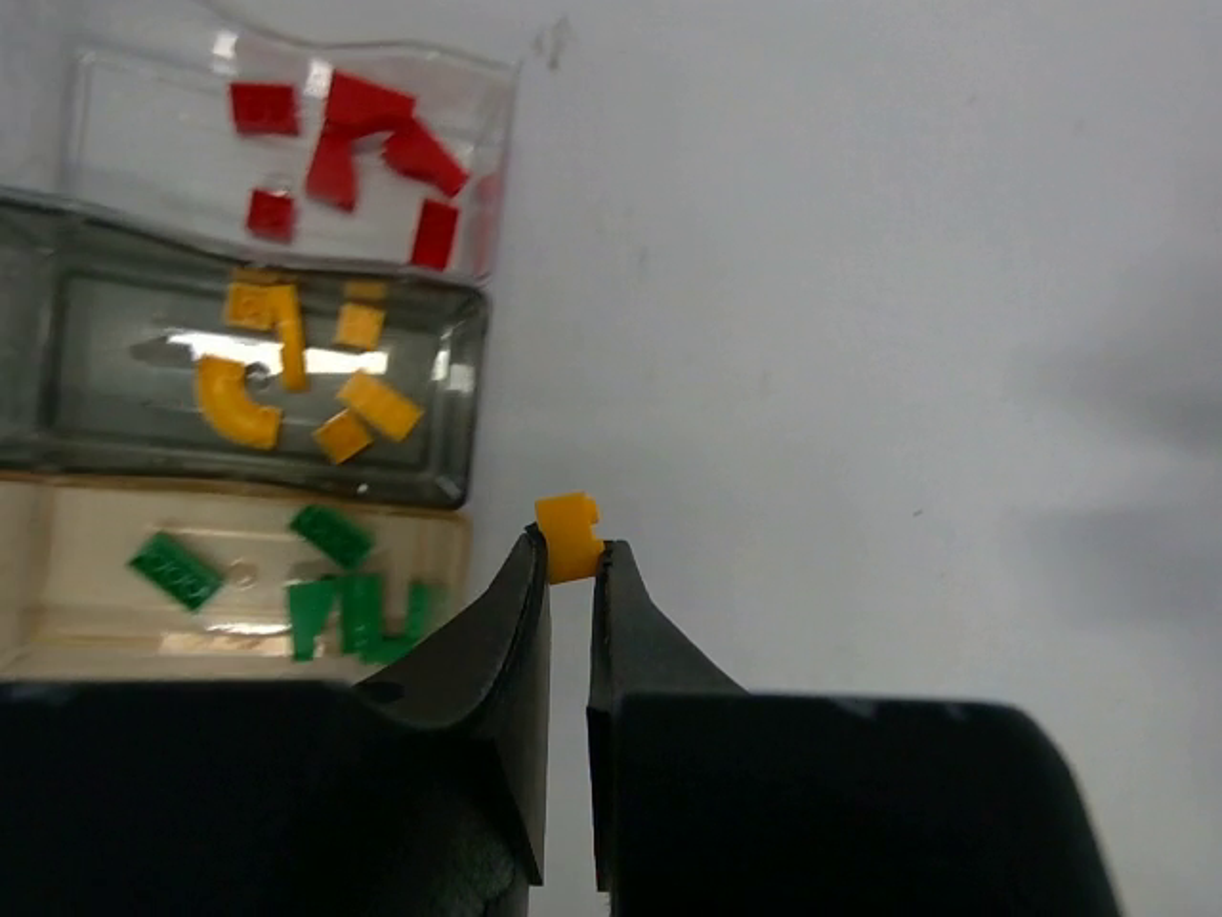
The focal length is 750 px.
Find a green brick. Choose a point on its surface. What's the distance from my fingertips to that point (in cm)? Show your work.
Where the fingertips would meet: at (578, 552), depth: about 14.9 cm
Green brick: at (163, 562), depth: about 28.7 cm
Ahead = object depth - fingertip depth = 28.7 - 14.9 = 13.8 cm
Right of the fingertips: about -16.7 cm
Down from the fingertips: about 2.1 cm
Straight-line distance = sqrt(ahead^2 + right^2 + down^2) = sqrt(13.8^2 + (-16.7)^2 + 2.1^2) = 21.8 cm
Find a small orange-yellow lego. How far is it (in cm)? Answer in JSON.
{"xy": [566, 568], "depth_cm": 12.4}
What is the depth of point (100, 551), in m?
0.29
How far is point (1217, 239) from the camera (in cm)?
49.0
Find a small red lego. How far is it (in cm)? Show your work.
Pixel: (264, 106)
Edges: (231, 108), (296, 108)
Apparent size = 296 - 231 = 65 px
Real size: about 2.4 cm
Depth = focal length * real size / apparent size = 750 * 2.4 / 65 = 27.7 cm
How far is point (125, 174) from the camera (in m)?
0.28
